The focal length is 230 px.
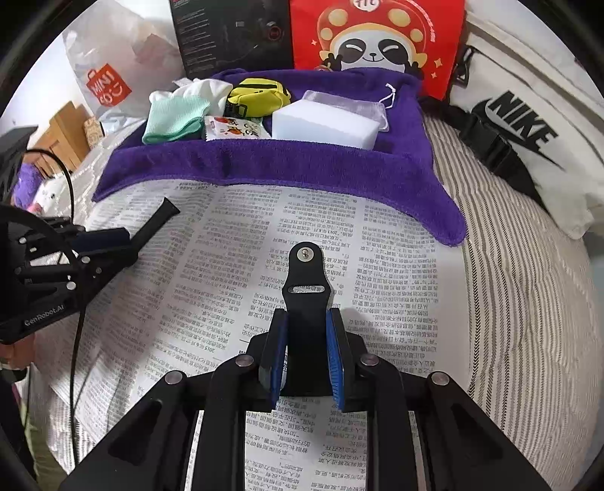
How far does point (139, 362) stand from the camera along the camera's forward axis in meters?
0.109

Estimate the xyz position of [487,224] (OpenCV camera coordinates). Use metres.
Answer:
(0.154, -0.027, 0.153)

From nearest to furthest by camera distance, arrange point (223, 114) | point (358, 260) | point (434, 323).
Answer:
point (434, 323)
point (358, 260)
point (223, 114)

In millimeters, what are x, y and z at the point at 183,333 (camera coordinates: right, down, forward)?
(-75, 46, 121)

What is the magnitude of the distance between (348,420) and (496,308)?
4.79 inches

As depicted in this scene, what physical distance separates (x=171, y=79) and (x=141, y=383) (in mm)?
463

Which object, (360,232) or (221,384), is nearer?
(221,384)

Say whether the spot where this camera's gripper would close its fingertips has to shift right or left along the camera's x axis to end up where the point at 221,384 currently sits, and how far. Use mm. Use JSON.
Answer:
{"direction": "left", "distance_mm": 29}

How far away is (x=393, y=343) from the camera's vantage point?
113 mm

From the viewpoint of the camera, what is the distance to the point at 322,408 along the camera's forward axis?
9.8 cm

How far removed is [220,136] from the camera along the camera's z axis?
161 mm

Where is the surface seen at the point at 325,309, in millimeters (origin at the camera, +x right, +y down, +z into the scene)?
(10, 29, 126)

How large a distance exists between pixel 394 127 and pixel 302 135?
0.349ft

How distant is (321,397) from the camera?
10.2 cm

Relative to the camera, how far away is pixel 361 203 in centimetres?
16.4

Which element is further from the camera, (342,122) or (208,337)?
(342,122)

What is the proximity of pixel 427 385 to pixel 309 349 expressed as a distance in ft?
0.213

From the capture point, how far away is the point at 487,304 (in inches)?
4.72

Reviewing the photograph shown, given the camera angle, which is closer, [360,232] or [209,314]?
[209,314]

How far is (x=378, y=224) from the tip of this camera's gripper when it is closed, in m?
0.079

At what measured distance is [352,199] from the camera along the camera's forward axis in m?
0.167

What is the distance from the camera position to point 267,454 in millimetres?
85

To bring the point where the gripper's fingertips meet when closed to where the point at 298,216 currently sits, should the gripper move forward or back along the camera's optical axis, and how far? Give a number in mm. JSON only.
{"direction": "forward", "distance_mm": 31}

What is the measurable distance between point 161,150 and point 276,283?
0.552 ft

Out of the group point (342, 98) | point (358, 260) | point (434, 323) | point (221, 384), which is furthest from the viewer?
point (342, 98)

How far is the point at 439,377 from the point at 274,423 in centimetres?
8.2

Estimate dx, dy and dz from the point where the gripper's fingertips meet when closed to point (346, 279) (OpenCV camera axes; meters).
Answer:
(0.022, -0.023, 0.006)
